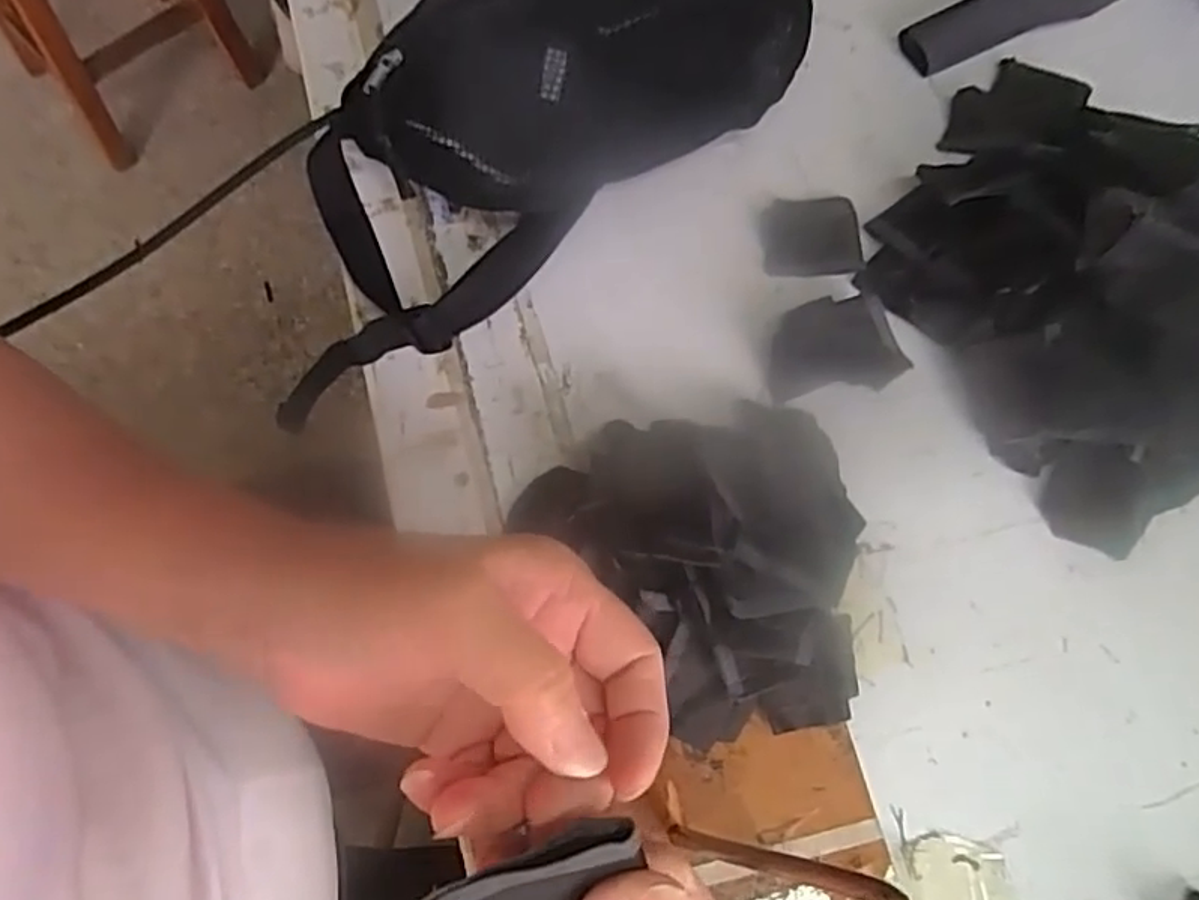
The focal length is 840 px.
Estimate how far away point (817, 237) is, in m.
0.466
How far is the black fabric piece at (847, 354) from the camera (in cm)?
44.7
